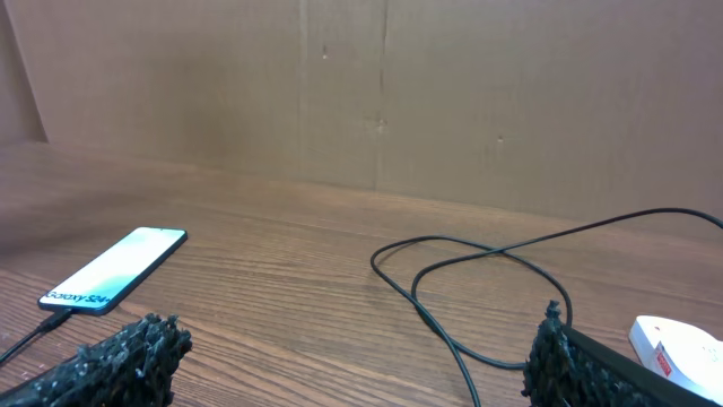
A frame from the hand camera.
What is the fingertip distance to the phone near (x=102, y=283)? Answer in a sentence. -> The gap between the jaw tips and the phone near (x=102, y=283) is about 40.9 centimeters.
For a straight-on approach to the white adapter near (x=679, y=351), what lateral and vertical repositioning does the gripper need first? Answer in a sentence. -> Lining the jaws up with the white adapter near (x=679, y=351) requires a translation of 25.1 centimeters right and 15.4 centimeters down.
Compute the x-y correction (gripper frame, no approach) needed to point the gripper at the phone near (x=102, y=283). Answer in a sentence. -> The sideways and vertical offset from the gripper's axis to the phone near (x=102, y=283) is 27.8 centimeters left and 17.1 centimeters down.
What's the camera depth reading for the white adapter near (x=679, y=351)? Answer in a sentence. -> From the viewpoint of this photo, the white adapter near (x=679, y=351) is 28.6 centimeters away.
